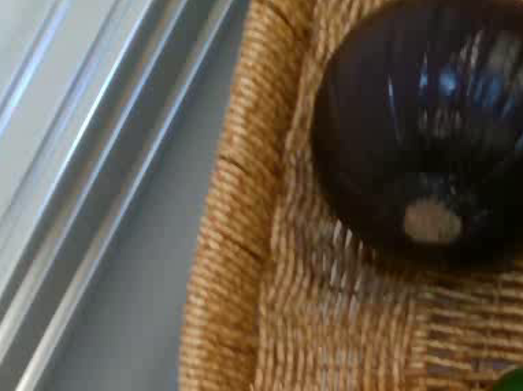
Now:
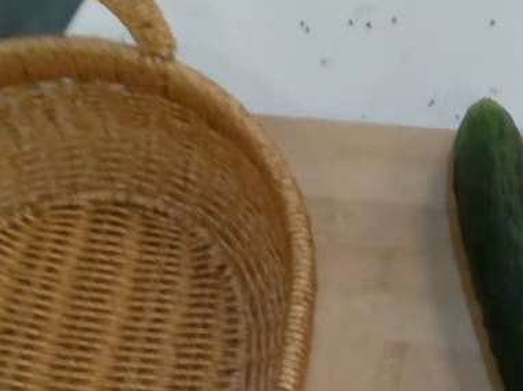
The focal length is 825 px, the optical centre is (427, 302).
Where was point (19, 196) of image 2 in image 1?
out of view
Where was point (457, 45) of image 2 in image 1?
out of view
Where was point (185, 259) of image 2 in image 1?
out of view
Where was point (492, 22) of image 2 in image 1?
out of view
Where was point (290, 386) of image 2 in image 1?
out of view
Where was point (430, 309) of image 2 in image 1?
out of view
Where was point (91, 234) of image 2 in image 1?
out of view
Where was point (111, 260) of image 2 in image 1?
out of view
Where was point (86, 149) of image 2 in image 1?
out of view
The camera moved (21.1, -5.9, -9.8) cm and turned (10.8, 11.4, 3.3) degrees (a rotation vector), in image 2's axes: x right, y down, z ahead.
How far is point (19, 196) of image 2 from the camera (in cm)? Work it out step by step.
Match in image 1: out of view, so can't triangulate
Estimated depth ≈ 41.9 cm
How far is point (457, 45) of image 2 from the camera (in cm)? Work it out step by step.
Match in image 1: out of view, so can't triangulate
Estimated depth ≈ 46.2 cm
